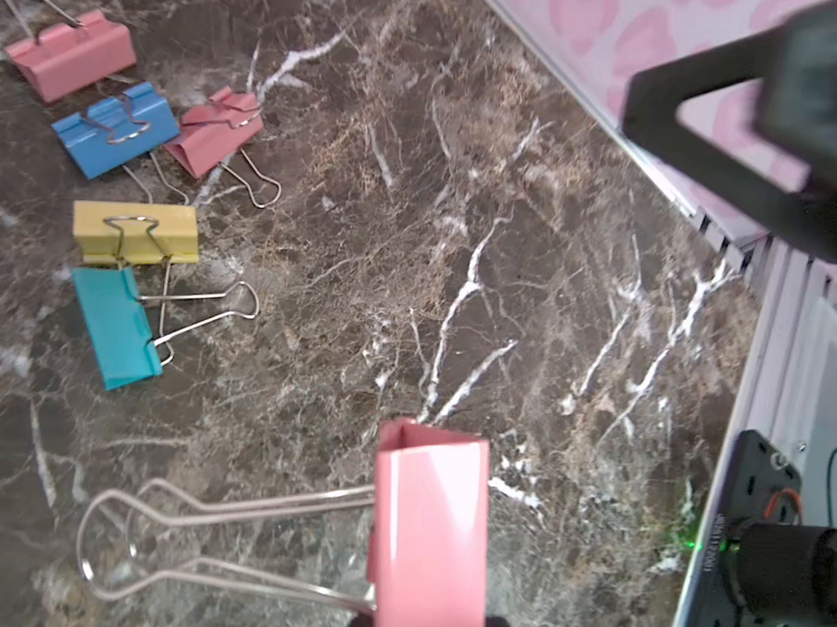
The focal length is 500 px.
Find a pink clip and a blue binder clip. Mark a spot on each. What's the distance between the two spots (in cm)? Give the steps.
Pink clip: pixel (67, 57), depth ≈ 24.3 cm
Blue binder clip: pixel (126, 125), depth ≈ 24.5 cm
Difference in the image plane ≈ 4.1 cm
Depth difference = 24.5 − 24.3 = 0.2 cm
Straight-line distance = √(difference in the image plane² + depth difference²) = √(4.1² + 0.2²) = 4.1 cm
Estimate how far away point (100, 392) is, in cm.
23.5
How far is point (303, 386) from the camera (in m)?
0.275
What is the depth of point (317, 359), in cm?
28.1
